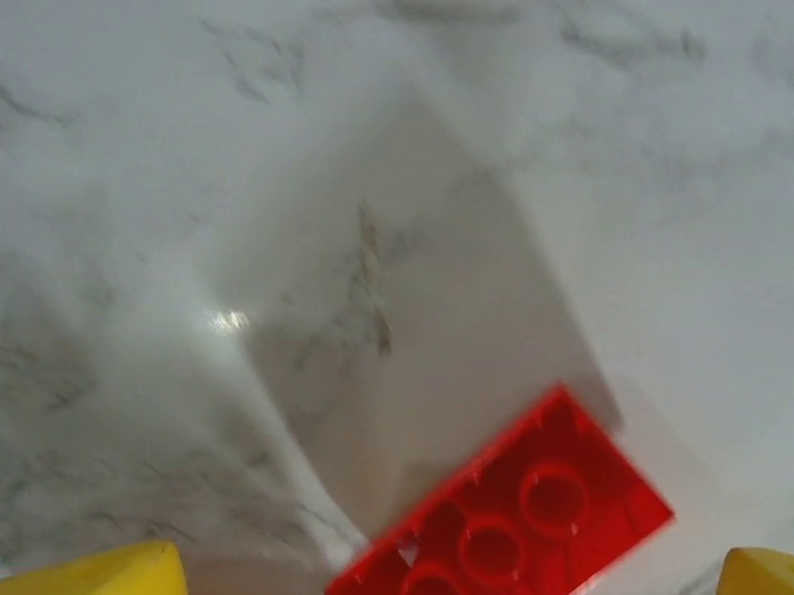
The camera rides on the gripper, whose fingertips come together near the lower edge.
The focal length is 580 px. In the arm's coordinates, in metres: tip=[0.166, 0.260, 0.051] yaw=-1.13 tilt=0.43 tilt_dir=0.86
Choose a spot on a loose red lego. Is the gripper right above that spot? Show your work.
Loose red lego: pixel (499, 550)
Going straight down, the gripper lands at: (471, 536)
Gap right in the image ≈ 0.005 m
Gap up in the image ≈ -0.003 m
Image right, in the arm's axes = (cos(yaw), sin(yaw)) = (cos(-1.13), sin(-1.13)) = (0.427, -0.904)
Image up, in the arm's axes = (-sin(yaw), cos(yaw)) = (0.904, 0.427)
Move = gap right × image right + gap up × image up = 0.005 × (0.427, -0.904) + (-0.003) × (0.904, 0.427) = (-0.001, -0.006) m
New position = tip + move = (0.166, 0.260) + (-0.001, -0.006) = (0.165, 0.254) m
Distance to move = √((-0.001)² + (-0.006)²) = 0.006 m
Lined up (within 0.02 m)? 0.006 < 0.02, so yes
